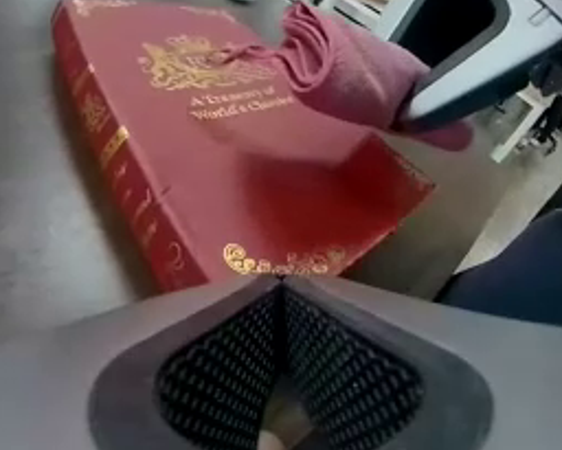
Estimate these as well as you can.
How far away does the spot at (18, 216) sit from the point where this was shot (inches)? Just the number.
5.6
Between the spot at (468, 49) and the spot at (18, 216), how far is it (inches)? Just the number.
9.5
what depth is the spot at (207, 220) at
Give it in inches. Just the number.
5.3
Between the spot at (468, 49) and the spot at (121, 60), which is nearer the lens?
spot at (468, 49)
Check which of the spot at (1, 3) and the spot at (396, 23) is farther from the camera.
spot at (1, 3)
